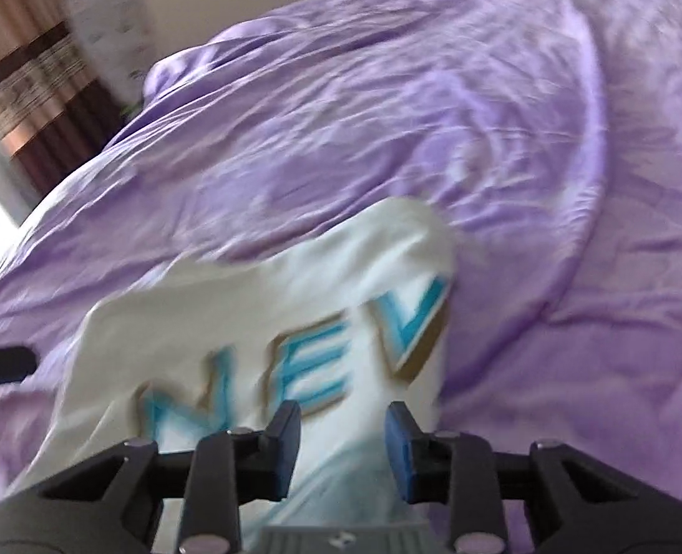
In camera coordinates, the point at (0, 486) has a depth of 9.8 inches.
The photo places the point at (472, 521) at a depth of 2.4 inches.
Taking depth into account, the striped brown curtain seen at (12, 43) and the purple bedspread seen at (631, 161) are 72.3 inches apart.
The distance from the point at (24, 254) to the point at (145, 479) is 22.7 inches.
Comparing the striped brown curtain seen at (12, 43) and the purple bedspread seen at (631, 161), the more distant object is the striped brown curtain.
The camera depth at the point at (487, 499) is 2.6 inches.
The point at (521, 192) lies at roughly 13.3 inches from the camera.
